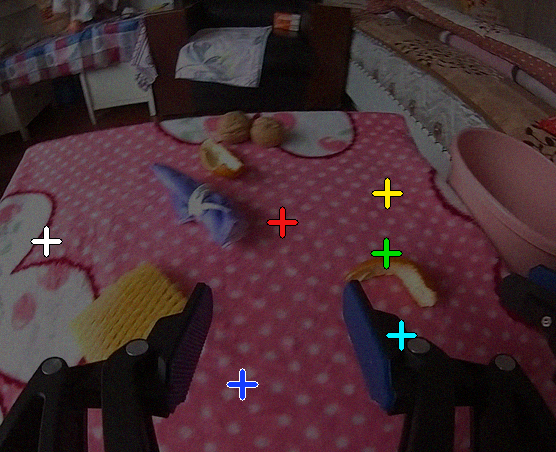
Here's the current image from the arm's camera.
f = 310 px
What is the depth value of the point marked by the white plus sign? 223 millimeters
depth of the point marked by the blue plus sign 162 millimeters
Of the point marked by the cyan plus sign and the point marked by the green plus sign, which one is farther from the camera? the point marked by the green plus sign
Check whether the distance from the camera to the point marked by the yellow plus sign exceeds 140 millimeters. yes
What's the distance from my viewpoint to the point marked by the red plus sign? 256 millimeters
